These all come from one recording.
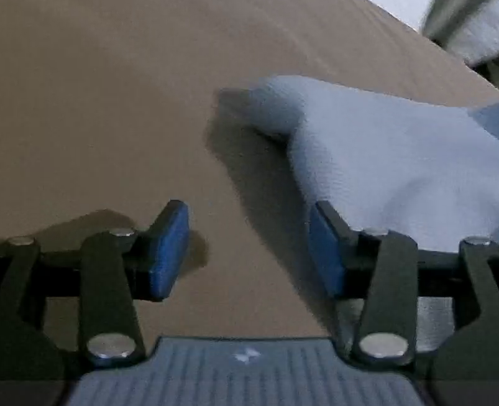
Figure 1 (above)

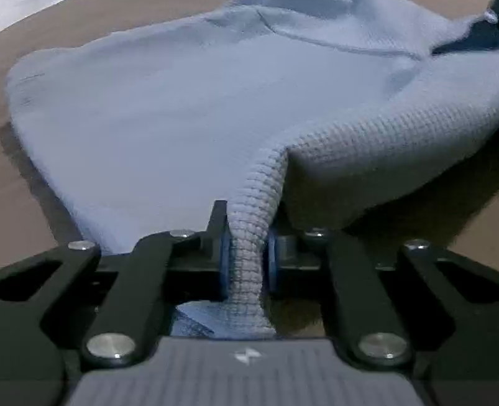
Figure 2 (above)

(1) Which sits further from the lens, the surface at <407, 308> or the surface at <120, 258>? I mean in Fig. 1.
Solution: The surface at <120, 258> is farther.
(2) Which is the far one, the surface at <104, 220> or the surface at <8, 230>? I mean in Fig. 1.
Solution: the surface at <104, 220>
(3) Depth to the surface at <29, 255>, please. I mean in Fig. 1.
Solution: Looks like 0.09 metres.
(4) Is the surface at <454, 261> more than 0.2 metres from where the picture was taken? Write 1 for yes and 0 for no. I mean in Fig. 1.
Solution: 0
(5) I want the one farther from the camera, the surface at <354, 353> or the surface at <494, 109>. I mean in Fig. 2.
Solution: The surface at <494, 109> is farther.
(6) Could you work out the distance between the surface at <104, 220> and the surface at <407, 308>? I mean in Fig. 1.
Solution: Somewhere around 0.15 metres.
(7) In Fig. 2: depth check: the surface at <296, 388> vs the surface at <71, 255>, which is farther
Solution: I'd go with the surface at <71, 255>.
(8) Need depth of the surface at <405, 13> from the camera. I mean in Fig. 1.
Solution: Looks like 0.70 metres.
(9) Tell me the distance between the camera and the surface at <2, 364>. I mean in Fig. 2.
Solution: Depth: 0.06 metres.
